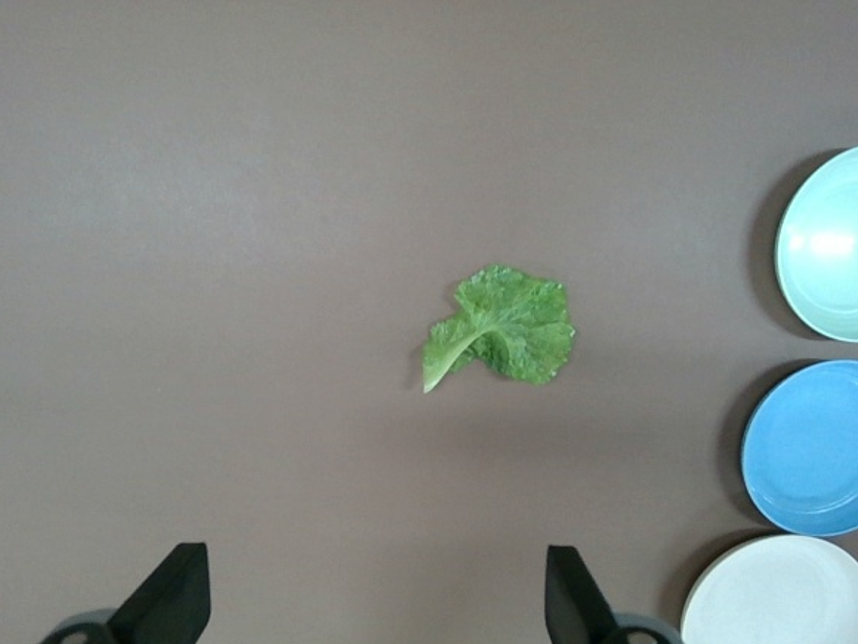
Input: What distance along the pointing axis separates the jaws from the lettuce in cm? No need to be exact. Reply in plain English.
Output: Along the gripper's pointing direction, the lettuce lies ahead of the fingertips by 43 centimeters.
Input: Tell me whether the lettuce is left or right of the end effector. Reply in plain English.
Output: Measured against the claw, the lettuce lies right.
